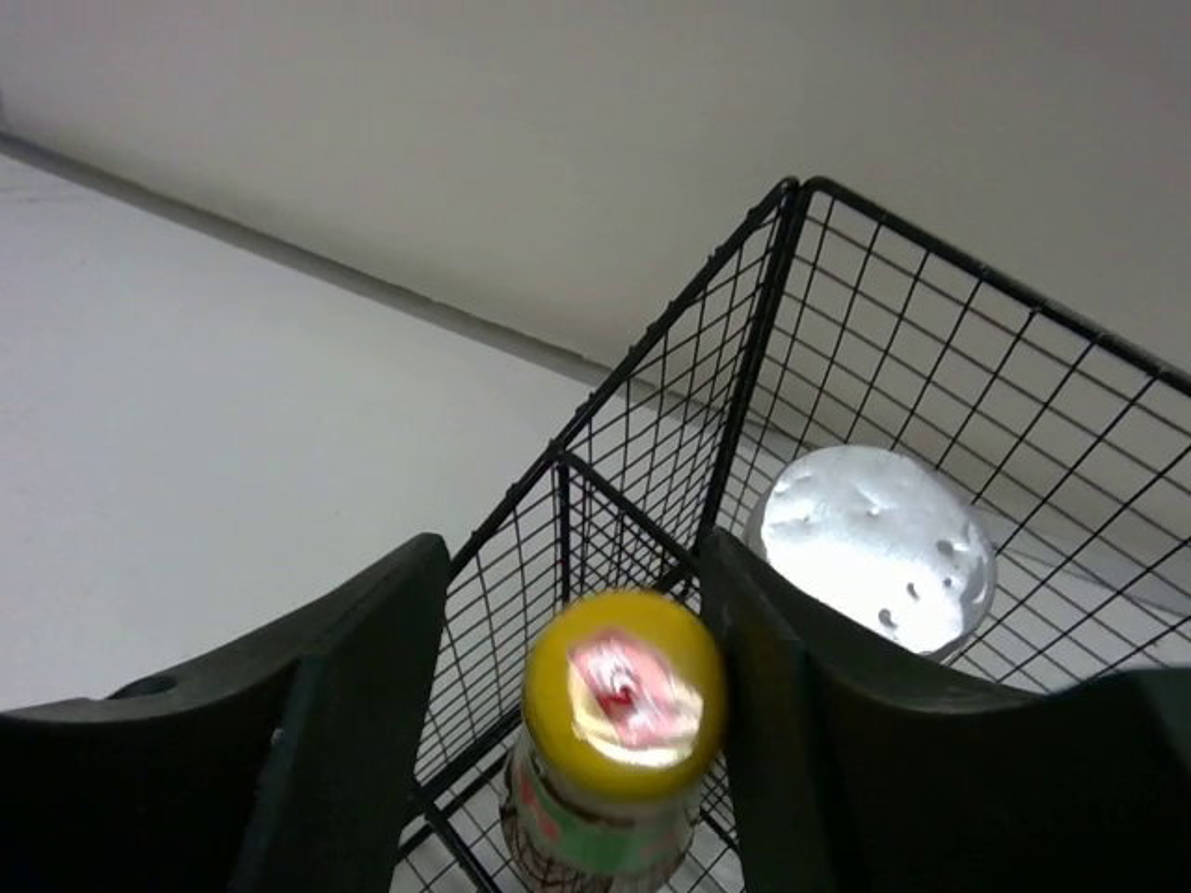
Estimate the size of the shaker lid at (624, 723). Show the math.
Actual size ≈ 3.3 cm
Edge pixels: (624, 590), (624, 800)
Apparent size = 800 - 590 = 210 px
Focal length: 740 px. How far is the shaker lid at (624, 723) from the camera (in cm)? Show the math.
Depth = focal length · actual size / apparent size = 740 · 3.3 / 210 = 11.6 cm
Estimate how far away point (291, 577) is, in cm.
36.7
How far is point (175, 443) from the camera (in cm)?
41.4
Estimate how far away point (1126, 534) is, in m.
0.39
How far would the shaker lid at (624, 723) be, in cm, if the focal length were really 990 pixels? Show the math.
Depth = focal length · actual size / apparent size = 990 · 3.3 / 210 = 15.6 cm
